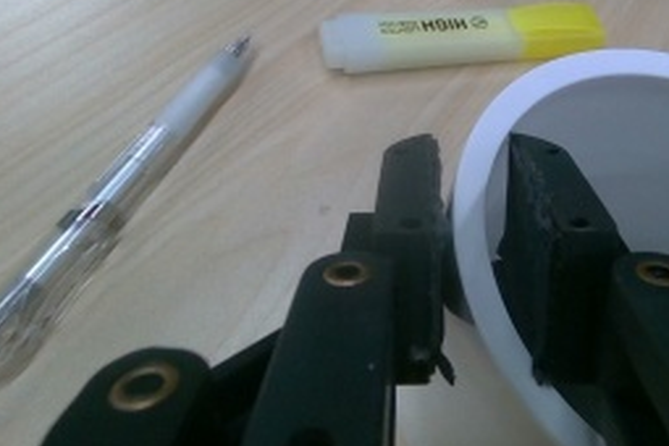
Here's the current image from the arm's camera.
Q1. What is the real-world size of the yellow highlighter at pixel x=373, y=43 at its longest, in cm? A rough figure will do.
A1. 12 cm.

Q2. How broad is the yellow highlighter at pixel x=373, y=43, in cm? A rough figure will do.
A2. 2 cm.

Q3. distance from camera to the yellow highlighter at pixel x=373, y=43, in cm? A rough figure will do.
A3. 22 cm.

